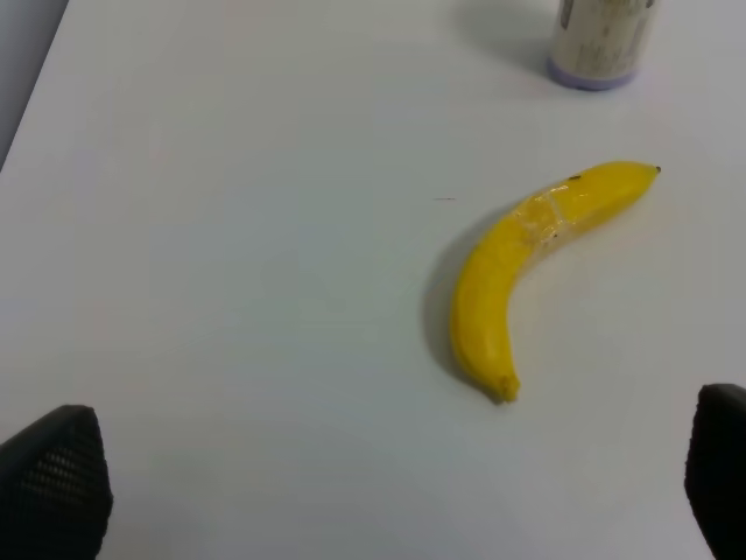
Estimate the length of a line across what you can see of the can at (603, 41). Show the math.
Physical size ≈ 5.7 cm
Opposite edges: (554, 32), (642, 49)
Size in pixels = sqrt((642 - 554)^2 + (49 - 32)^2) = 90 px
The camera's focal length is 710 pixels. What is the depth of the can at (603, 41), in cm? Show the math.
Depth = focal length * physical size / size in pixels = 710 * 5.7 / 90 = 45.0 cm
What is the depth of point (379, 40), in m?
0.528
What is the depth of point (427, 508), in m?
0.345
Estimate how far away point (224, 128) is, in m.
0.482
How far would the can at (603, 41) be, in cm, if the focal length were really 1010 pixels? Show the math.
Depth = focal length * physical size / size in pixels = 1010 * 5.7 / 90 = 64.0 cm
